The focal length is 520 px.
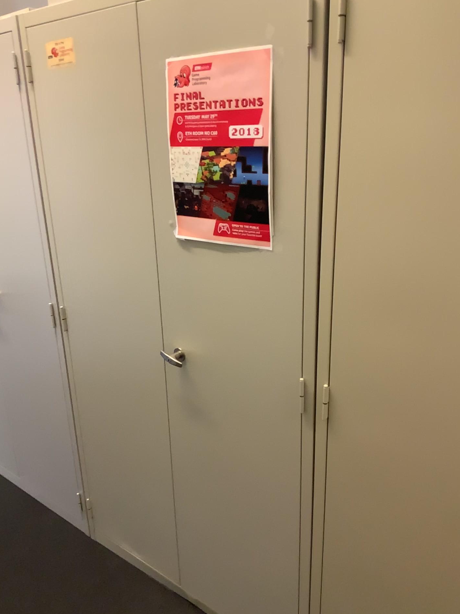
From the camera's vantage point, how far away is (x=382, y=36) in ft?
2.99

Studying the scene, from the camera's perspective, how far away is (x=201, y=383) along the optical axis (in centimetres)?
146

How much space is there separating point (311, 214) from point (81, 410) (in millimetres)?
1237

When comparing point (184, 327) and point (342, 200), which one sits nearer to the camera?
point (342, 200)

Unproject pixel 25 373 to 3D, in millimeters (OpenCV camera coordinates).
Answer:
(-833, 271, 2114)

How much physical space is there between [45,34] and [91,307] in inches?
32.4

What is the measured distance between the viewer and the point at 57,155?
1.60 meters

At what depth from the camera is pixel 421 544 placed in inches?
45.6

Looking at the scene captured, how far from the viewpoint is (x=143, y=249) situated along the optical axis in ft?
4.80

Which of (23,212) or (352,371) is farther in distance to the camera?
(23,212)

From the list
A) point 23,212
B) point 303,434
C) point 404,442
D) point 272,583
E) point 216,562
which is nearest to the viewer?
point 404,442

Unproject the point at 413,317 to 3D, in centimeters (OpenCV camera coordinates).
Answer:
(36, 2, 102)

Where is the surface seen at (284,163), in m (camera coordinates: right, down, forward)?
(0.12, -0.31, 1.10)

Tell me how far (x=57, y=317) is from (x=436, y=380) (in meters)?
1.32

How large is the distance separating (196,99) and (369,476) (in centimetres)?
96

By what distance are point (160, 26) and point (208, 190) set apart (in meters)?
0.40

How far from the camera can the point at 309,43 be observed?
1.00 metres

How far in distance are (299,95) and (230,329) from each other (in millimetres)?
588

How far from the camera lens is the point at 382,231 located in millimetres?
1013

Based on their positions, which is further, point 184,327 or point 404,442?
point 184,327

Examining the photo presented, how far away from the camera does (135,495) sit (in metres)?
1.85

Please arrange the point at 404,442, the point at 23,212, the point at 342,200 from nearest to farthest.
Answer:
the point at 342,200, the point at 404,442, the point at 23,212

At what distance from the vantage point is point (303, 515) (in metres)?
1.35
